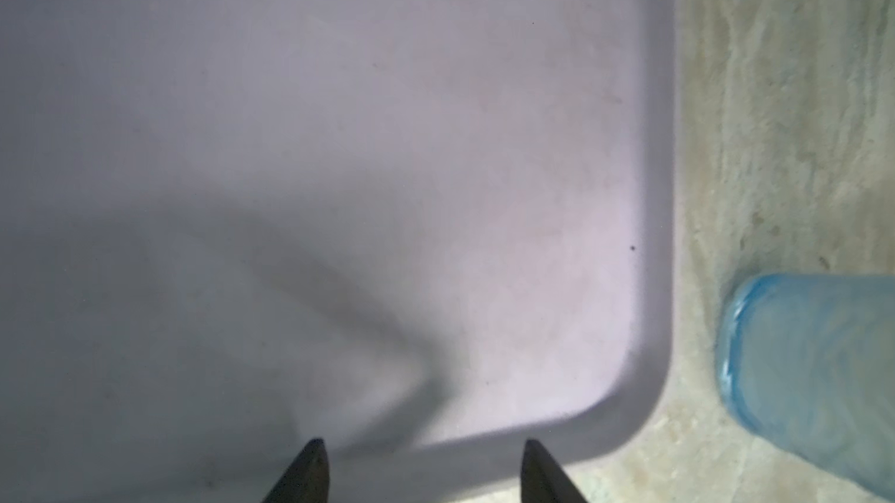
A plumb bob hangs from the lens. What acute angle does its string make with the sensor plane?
Approx. 66 degrees
